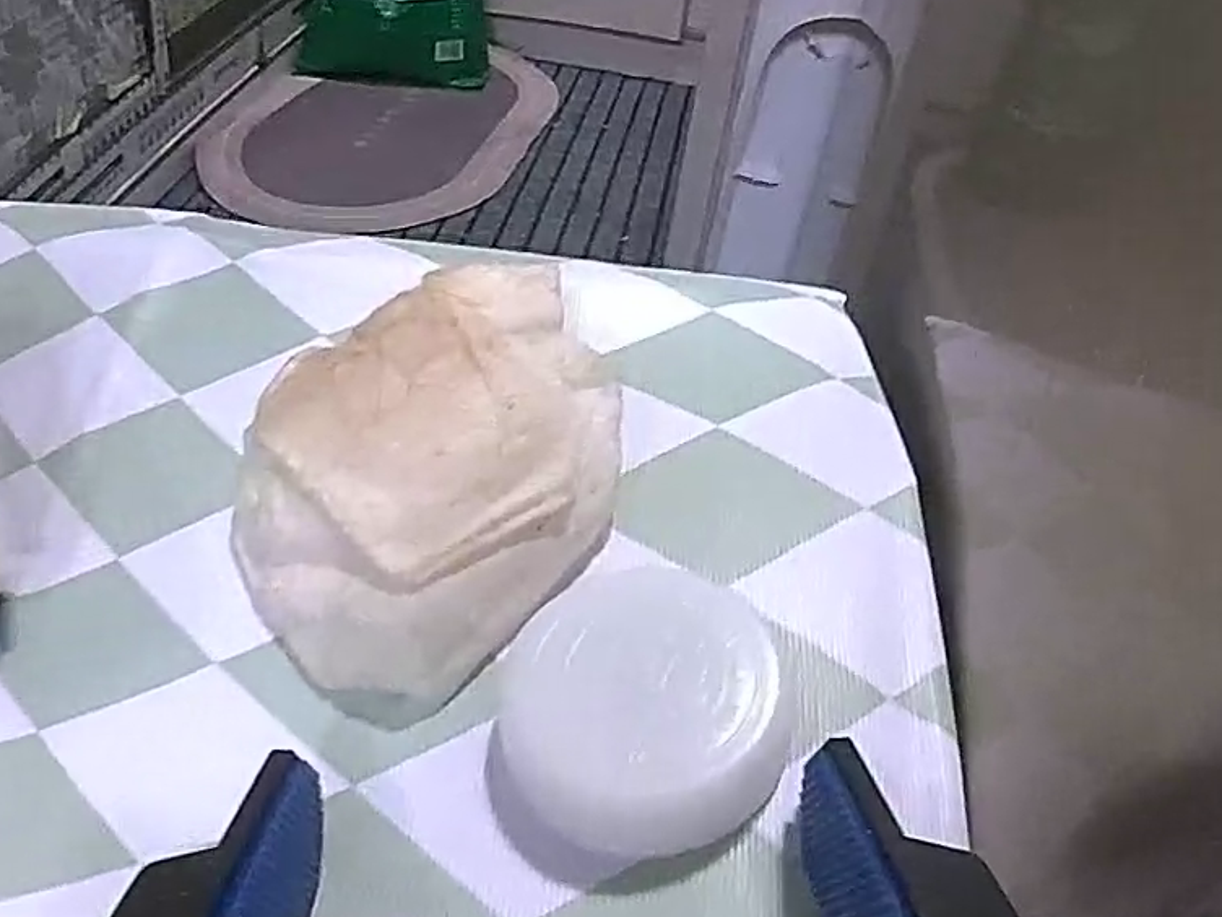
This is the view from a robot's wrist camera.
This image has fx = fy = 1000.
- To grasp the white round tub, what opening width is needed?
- roughly 4.1 cm
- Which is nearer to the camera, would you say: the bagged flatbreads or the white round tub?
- the white round tub
